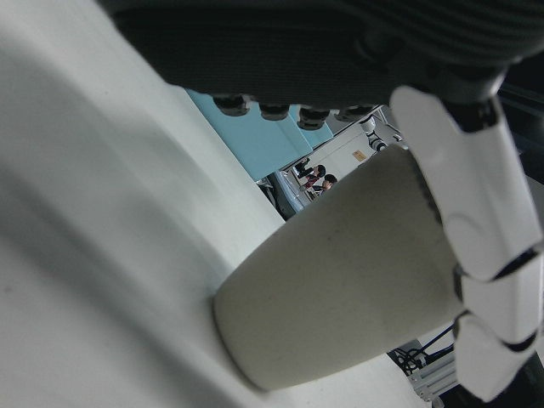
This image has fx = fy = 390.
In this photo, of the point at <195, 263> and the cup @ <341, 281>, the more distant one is the point at <195, 263>.
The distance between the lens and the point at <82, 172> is 15 centimeters.
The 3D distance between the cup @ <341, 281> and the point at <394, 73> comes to 8 centimeters.
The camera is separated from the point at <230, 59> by 8 centimeters.
